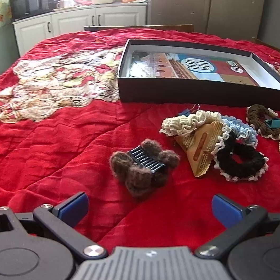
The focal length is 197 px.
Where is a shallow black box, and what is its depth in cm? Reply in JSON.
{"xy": [202, 95], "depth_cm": 28.0}
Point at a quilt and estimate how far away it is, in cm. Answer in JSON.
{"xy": [35, 148], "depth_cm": 21.3}
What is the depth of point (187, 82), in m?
0.26
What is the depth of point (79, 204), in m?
0.12
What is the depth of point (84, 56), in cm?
42.2
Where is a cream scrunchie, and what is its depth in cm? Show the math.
Position in the image: (189, 120)
Endpoints: (160, 130), (221, 115)
Apparent size = sqrt((221 - 160)**2 + (130 - 115)**2) = 63 px
Physical size ~ 6.8 cm
Distance from the camera = focal length * physical size / apparent size = 197 * 6.8 / 63 = 21.3 cm
